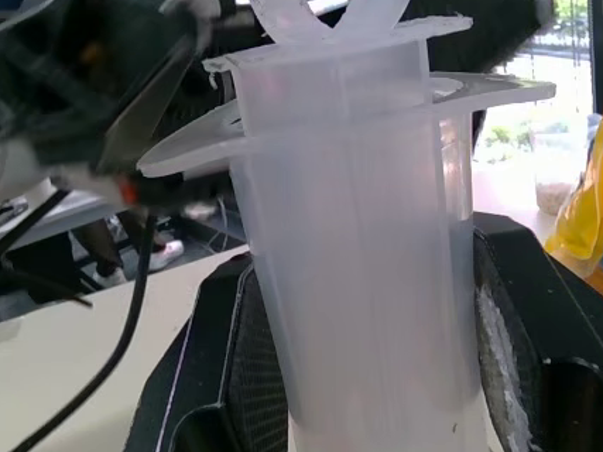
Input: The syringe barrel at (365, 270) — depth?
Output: 77 mm.
